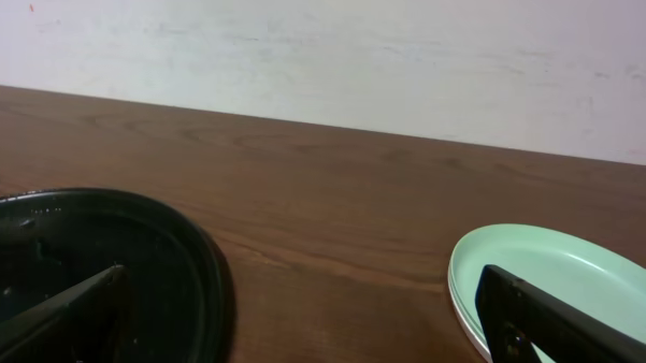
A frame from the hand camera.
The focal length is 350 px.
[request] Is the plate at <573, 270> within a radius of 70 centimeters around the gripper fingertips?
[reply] yes
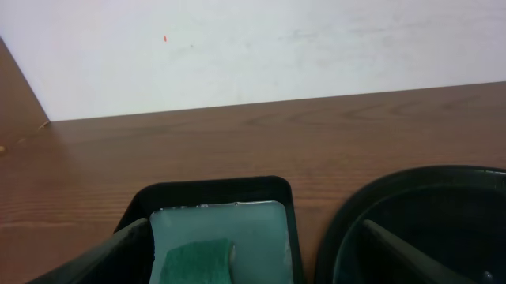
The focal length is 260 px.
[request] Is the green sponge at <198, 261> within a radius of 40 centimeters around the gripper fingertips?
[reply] yes
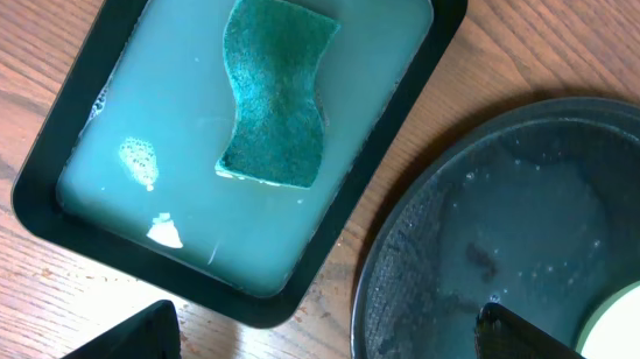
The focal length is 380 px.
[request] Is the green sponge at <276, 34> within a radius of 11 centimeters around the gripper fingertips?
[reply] no
